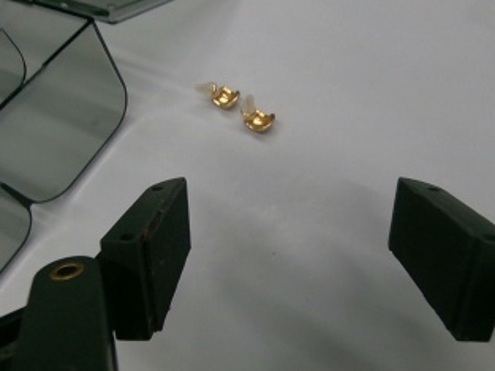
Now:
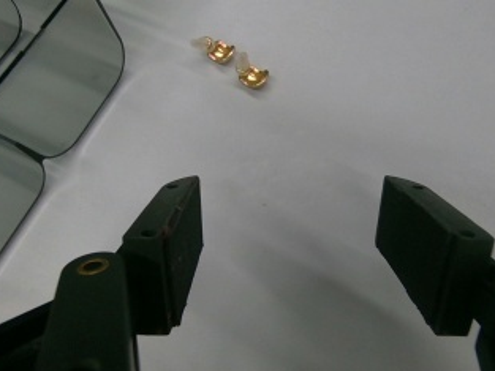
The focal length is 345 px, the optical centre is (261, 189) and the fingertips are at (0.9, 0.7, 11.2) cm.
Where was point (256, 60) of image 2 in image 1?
[261, 105]
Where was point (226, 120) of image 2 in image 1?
[231, 164]
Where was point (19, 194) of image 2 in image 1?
[0, 243]
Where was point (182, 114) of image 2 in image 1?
[184, 158]
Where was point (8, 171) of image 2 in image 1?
out of view
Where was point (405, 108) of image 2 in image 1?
[417, 149]
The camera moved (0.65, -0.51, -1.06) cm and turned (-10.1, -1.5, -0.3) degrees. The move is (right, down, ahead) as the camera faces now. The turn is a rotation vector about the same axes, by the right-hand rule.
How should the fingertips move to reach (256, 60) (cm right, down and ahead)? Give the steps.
Match in image 1: (261, 105)
Lens distortion: small
Corrected for the turn = (261, 105) rotated by (10.1, 1.5, 0.3) degrees = (271, 37)
Shift in y = 37 - 60 = -23 px
Pixels from centre = 37 - 189 = -152 px
Depth = (focal length * move down - pixels from centre * move ahead) / shift = (345 * (-0.51) - (-152) * (-1.06)) / (-23) = (-175.95 - 161.12) / (-23) = -337.07 / (-23) = 14.7 cm
Right of the camera = (x - centre x) * depth / focal length = (256 - 261) * 14.7 / 345 = -0.2 cm
Down from the camera = (y - centre y) * depth / focal length = (60 - 189) * 14.7 / 345 = -5.5 cm
From the fingertips = (right, down, depth) - fingertips = (-0.2, -5.5, 14.7) - (0.9, 0.7, 11.2) = (-1.1, -6.2, 3.5) cm
Between the fingers? no
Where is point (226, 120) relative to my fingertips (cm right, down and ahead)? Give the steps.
Match in image 1: (231, 164)
Lens distortion: small
Corrected for the turn = (231, 164) rotated by (10.1, 1.5, 0.3) degrees = (240, 101)
Shift in y = 101 - 120 = -19 px
Pixels from centre = 101 - 189 = -88 px
Depth = (focal length * move down - pixels from centre * move ahead) / shift = (345 * (-0.51) - (-88) * (-1.06)) / (-19) = (-175.95 - 93.28) / (-19) = -269.23 / (-19) = 14.2 cm
Right of the camera = (x - centre x) * depth / focal length = (226 - 261) * 14.2 / 345 = -1.4 cm
Down from the camera = (y - centre y) * depth / focal length = (120 - 189) * 14.2 / 345 = -2.8 cm
From the fingertips = (right, down, depth) - fingertips = (-1.4, -2.8, 14.2) - (0.9, 0.7, 11.2) = (-2.3, -3.5, 3.0) cm
Between the fingers? no
